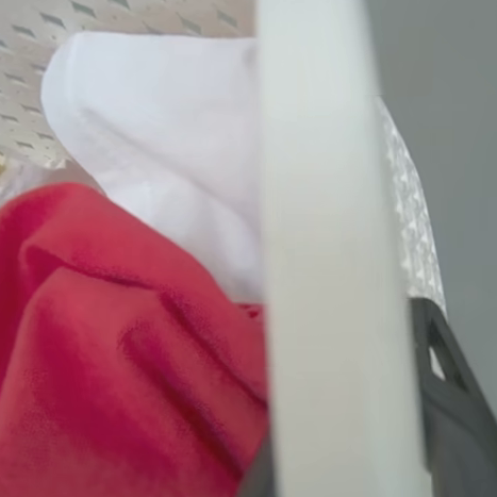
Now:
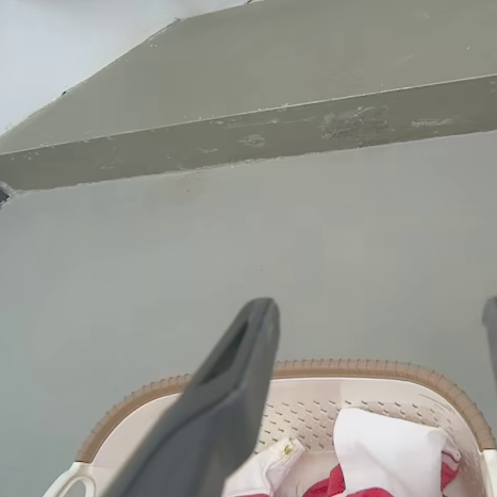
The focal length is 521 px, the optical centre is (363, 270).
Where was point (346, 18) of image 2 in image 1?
out of view
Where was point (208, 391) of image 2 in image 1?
on the gripper
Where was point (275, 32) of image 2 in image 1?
out of view
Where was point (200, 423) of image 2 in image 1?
on the gripper
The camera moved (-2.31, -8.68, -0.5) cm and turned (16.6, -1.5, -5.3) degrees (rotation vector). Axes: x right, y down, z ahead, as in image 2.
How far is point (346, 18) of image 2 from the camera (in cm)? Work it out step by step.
Same point in image 1: out of view, so can't triangulate
Depth ≈ 67.0 cm
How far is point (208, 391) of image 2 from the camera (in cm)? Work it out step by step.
Same point in image 1: it moves with the camera, so can't triangulate
Depth ≈ 8.3 cm
